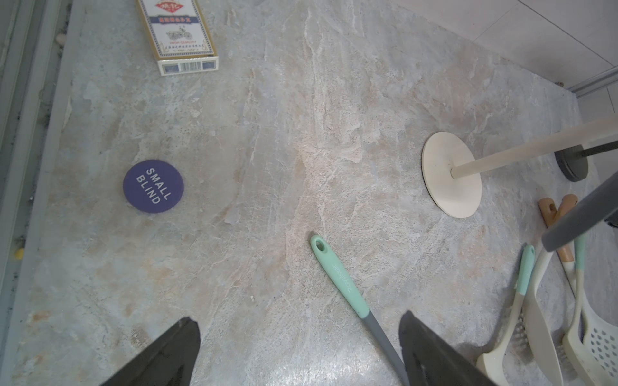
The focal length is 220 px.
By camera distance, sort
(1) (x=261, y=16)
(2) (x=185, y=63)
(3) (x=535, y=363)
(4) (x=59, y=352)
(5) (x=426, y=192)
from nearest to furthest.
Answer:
(4) (x=59, y=352) < (2) (x=185, y=63) < (1) (x=261, y=16) < (5) (x=426, y=192) < (3) (x=535, y=363)

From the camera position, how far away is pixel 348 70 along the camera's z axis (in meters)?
0.32

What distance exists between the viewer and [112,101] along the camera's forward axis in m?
0.20

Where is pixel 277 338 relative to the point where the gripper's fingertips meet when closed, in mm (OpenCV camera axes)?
(-22, 77, 121)

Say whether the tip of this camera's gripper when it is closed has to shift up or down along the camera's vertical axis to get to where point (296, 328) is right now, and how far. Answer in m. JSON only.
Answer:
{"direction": "down", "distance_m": 0.072}

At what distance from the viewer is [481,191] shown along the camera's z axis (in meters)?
0.39

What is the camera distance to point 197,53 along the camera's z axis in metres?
0.22

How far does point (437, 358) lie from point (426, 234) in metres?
0.29

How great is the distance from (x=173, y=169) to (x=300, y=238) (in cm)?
14.4

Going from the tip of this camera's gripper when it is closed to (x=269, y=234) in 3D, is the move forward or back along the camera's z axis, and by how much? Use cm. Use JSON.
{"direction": "forward", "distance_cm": 13.6}

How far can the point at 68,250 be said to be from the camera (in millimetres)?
171

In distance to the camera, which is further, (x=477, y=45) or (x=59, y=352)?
(x=477, y=45)

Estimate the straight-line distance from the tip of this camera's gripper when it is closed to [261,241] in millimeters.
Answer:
139

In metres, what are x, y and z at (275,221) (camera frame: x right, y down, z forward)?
(-0.027, 0.019, 0.237)

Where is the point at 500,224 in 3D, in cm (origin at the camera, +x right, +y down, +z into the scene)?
(36.2, 3.7, 38.9)

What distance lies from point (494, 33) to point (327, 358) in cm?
69.8

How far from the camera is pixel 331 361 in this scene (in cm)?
23.2

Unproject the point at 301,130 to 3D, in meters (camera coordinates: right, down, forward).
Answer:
(0.001, -0.084, 0.270)

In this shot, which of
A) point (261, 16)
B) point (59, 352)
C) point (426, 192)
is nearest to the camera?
point (59, 352)

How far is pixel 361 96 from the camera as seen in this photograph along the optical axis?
0.32 m

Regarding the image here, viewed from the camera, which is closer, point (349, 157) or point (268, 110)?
point (268, 110)

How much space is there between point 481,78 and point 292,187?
49.6cm

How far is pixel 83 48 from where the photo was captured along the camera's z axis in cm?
20.1

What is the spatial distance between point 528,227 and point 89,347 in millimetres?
661

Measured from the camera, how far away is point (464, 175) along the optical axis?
34.6cm

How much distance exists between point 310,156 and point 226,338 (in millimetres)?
201

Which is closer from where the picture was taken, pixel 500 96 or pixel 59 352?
pixel 59 352
